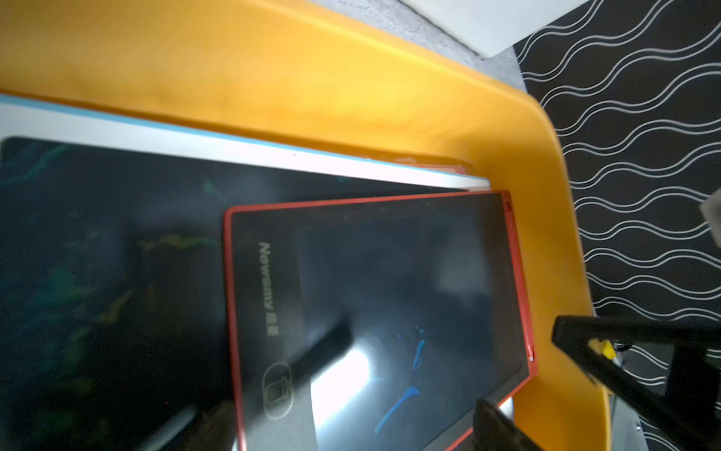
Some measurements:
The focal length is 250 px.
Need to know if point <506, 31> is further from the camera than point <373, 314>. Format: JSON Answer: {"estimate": true}
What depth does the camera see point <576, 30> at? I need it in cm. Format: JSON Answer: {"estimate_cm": 36.6}
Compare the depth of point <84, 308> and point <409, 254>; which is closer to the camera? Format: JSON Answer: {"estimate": "point <84, 308>"}
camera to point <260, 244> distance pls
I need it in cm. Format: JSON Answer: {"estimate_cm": 10.7}
